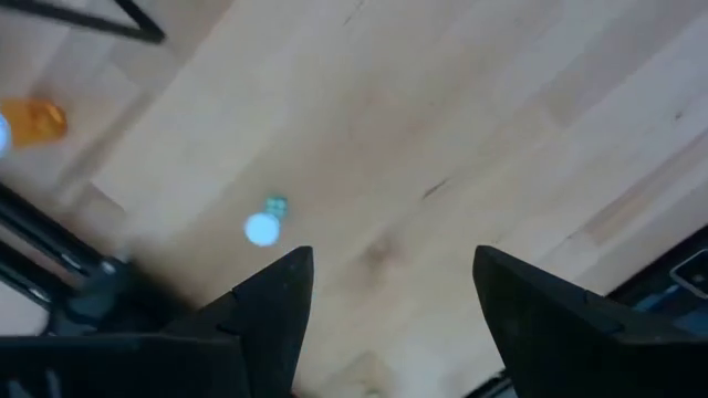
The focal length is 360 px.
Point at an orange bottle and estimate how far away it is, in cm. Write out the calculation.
Pixel: (33, 119)
Endpoints: (33, 100), (33, 145)
Span in the image = 145 - 100 = 45 px
True span ≈ 3.9 cm
Depth = focal length × true span / span in the image = 360 × 3.9 / 45 = 31.2 cm
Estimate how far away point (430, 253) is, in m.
0.37
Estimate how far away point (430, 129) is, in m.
0.33
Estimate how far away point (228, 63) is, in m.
0.31
